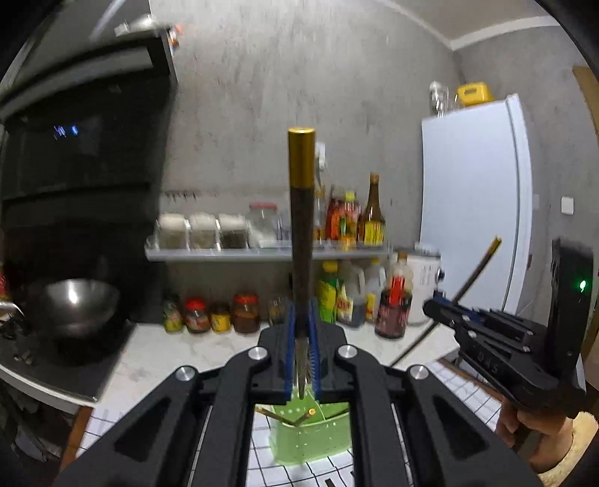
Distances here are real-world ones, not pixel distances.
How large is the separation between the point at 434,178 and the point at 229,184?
2.816 ft

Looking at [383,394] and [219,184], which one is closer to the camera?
[383,394]

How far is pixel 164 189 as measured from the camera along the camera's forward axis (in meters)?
0.633

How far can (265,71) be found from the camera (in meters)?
0.650

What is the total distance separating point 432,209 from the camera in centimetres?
89.9

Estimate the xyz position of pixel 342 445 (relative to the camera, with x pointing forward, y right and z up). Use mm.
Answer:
(295, 77, -341)

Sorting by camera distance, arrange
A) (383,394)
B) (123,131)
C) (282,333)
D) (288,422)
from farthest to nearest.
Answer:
(123,131), (288,422), (282,333), (383,394)

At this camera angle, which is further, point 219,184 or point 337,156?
point 337,156

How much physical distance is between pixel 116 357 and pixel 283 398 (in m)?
0.679

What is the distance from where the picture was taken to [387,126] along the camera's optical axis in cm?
85.0

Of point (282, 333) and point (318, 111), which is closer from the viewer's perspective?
point (282, 333)

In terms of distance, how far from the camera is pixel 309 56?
26.80 inches

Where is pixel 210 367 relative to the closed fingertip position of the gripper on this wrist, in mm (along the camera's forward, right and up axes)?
(395, -234, -268)

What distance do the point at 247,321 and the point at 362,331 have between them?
408 mm

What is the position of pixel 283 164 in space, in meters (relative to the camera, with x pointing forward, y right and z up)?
(0.746, -0.055, 0.302)

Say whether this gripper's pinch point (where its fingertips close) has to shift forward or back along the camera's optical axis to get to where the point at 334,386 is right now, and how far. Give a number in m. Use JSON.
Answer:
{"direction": "back", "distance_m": 0.062}

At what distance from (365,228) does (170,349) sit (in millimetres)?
744

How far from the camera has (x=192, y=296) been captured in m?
0.714

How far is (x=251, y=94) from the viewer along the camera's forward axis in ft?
2.156

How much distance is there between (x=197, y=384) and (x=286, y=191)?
0.746 meters

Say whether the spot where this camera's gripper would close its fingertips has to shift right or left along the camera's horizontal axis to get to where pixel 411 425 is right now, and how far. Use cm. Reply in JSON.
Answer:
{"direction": "right", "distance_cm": 3.6}

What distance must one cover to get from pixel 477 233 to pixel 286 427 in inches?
34.49

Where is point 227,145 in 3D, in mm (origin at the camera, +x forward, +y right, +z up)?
(673, -236, 350)

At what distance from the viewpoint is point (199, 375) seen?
68 mm

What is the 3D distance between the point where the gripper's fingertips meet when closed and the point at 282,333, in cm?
3.4

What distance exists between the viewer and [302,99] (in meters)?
0.717

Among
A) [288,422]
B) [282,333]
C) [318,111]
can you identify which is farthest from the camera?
[318,111]
